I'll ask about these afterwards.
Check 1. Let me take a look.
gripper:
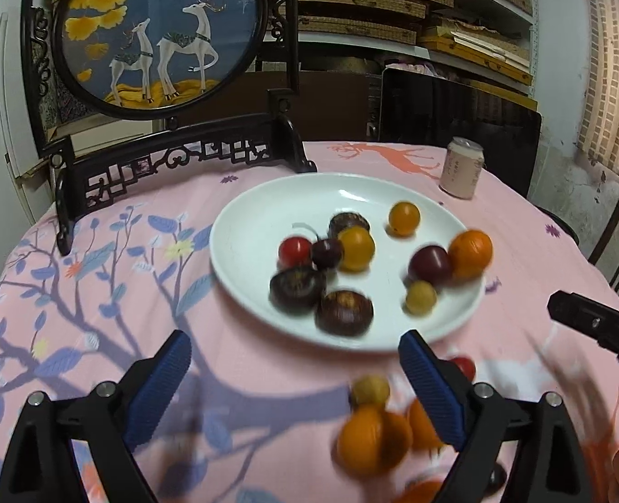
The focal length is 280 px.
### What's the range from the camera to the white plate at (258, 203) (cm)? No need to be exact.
About 30cm

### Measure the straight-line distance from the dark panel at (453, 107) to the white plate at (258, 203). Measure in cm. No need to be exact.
About 111cm

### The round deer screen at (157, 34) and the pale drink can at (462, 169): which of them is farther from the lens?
The pale drink can

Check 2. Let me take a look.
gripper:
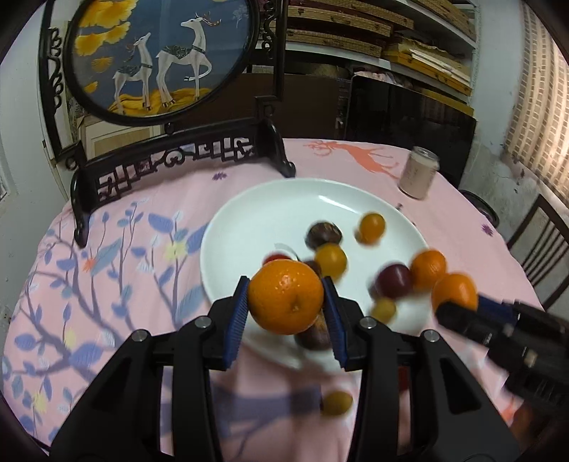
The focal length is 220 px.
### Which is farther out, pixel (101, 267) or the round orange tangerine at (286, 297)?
Pixel (101, 267)

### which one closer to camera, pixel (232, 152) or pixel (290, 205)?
Pixel (290, 205)

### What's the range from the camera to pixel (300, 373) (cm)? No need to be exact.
About 15cm

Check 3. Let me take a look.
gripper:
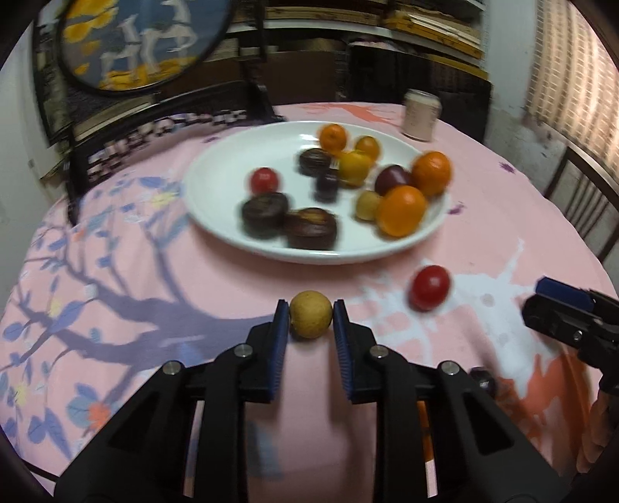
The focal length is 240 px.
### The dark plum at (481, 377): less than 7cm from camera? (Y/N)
N

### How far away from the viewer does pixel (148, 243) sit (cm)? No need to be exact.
About 19cm

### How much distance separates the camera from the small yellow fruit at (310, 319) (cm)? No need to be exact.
About 12cm

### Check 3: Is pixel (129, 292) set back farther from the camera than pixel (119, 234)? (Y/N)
N

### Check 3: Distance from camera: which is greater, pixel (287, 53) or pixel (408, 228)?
Pixel (287, 53)

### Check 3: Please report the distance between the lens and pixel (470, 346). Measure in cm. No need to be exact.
About 12cm

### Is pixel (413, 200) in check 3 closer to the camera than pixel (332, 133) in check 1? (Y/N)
Y

